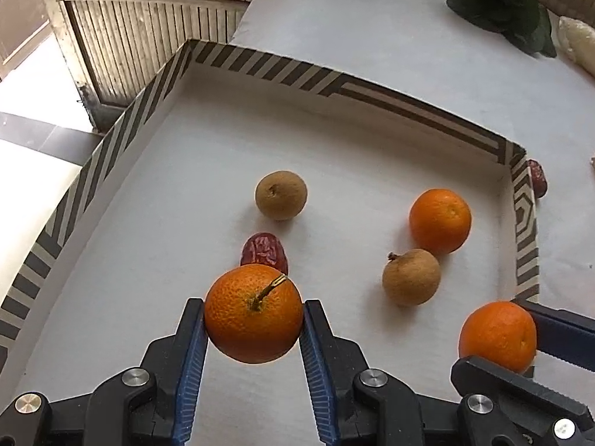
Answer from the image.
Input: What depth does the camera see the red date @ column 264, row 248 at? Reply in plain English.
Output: The red date @ column 264, row 248 lies at roughly 15.8 cm from the camera.
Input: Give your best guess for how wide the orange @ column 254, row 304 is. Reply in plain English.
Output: The orange @ column 254, row 304 measures 3.0 cm across.
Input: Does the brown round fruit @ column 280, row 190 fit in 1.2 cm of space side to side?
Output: No
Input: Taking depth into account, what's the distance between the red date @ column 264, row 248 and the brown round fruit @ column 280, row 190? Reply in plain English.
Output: Measured in 3D, the distance from the red date @ column 264, row 248 to the brown round fruit @ column 280, row 190 is 2.9 cm.
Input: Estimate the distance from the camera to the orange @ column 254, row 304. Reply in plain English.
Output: The orange @ column 254, row 304 is at a depth of 10.1 cm.
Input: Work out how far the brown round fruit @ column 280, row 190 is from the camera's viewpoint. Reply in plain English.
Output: The brown round fruit @ column 280, row 190 sits 16.7 cm from the camera.
